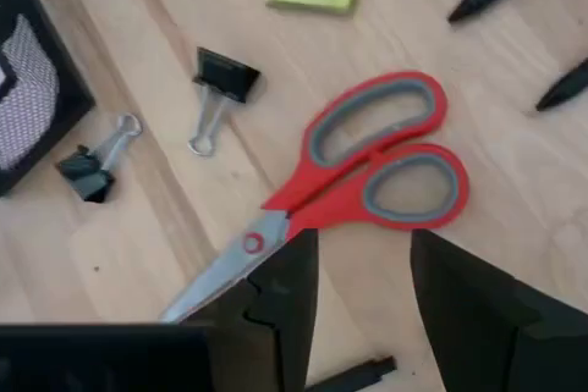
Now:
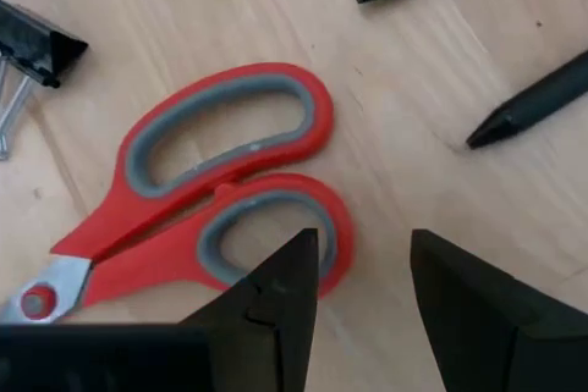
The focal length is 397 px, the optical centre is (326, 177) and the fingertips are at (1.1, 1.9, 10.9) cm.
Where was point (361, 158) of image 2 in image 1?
[464, 127]
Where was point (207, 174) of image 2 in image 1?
[364, 148]
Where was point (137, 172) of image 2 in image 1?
[315, 151]
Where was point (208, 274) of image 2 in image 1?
[371, 214]
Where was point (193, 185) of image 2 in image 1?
[355, 156]
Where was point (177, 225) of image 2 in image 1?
[344, 184]
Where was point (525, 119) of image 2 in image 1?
[575, 87]
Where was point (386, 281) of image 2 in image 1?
[491, 211]
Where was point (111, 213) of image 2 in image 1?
[300, 179]
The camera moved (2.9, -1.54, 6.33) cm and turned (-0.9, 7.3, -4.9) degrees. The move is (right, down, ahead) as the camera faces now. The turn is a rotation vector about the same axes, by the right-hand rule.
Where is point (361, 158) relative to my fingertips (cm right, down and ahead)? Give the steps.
Same point in image 1: (464, 127)
Lens distortion: small
Corrected for the turn = (464, 127) rotated by (0.9, -7.3, 4.9) degrees = (414, 132)
Parallax in x = 414 - 361 = 53 px
Pixels from centre = 414 - 326 = 88 px
Depth = (focal length * move right - pixels from centre * move ahead) / parallax = (397 * 2.9 - 88 * 6.33) / 53 = (1151.3 - 557.04) / 53 = 594.26 / 53 = 11.2 cm
Right of the camera = (x - centre x) * depth / focal length = (361 - 326) * 11.2 / 397 = 1.0 cm
Down from the camera = (y - centre y) * depth / focal length = (158 - 177) * 11.2 / 397 = -0.5 cm
From the fingertips = (right, down, depth) - fingertips = (1.0, -0.5, 11.2) - (1.1, 1.9, 10.9) = (-0.1, -2.4, 0.3) cm
If I closed now, would that point be between the fingertips? no
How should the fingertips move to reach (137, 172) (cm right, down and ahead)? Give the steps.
Same point in image 1: (315, 151)
Lens distortion: small
Corrected for the turn = (315, 151) rotated by (0.9, -7.3, 4.9) degrees = (267, 141)
Parallax in x = 267 - 137 = 130 px
Pixels from centre = 267 - 326 = -59 px
Depth = (focal length * move right - pixels from centre * move ahead) / parallax = (397 * 2.9 - (-59) * 6.33) / 130 = (1151.3 - (-373.47)) / 130 = 1524.77 / 130 = 11.7 cm
Right of the camera = (x - centre x) * depth / focal length = (137 - 326) * 11.7 / 397 = -5.6 cm
Down from the camera = (y - centre y) * depth / focal length = (172 - 177) * 11.7 / 397 = -0.1 cm
From the fingertips = (right, down, depth) - fingertips = (-5.6, -0.1, 11.7) - (1.1, 1.9, 10.9) = (-6.7, -2.0, 0.8) cm
If I closed now, would that point be between the fingertips? no
